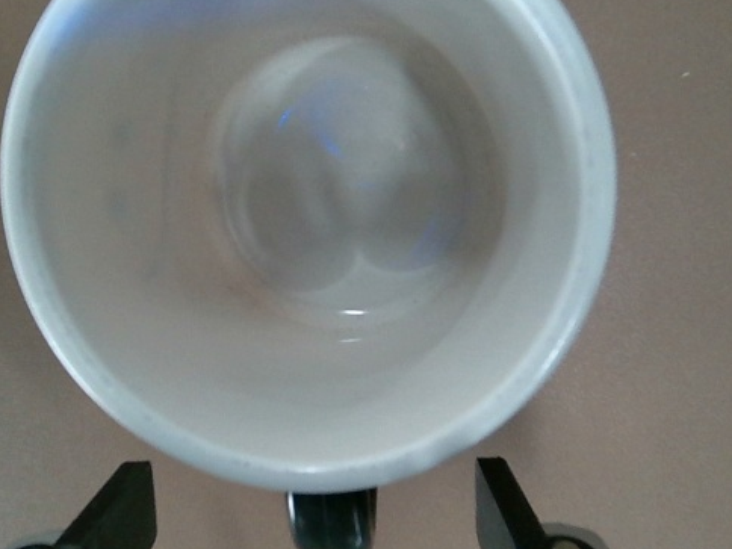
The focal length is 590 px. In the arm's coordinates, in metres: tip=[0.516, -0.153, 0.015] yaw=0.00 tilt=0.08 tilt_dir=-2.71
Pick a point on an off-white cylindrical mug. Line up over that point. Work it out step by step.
Off-white cylindrical mug: pixel (304, 180)
Going straight down, the gripper lands at: (315, 471)
Gap right in the picture ≈ -0.005 m
Gap up in the picture ≈ 0.080 m
Picture right, in the arm's axes = (cos(yaw), sin(yaw)) = (cos(0.00), sin(0.00)) = (1.000, 0.000)
Picture up, in the arm's axes = (-sin(yaw), cos(yaw)) = (0.000, 1.000)
Move = gap right × picture right + gap up × picture up = -0.005 × (1.000, 0.000) + 0.080 × (0.000, 1.000) = (-0.005, 0.080) m
Goal = tip + move = (0.516, -0.153) + (-0.005, 0.080) = (0.511, -0.073) m
Length of the move = √((-0.005)² + 0.080²) = 0.080 m
Lined up before the move (within 0.02 m)? 0.080 ≥ 0.02, so no
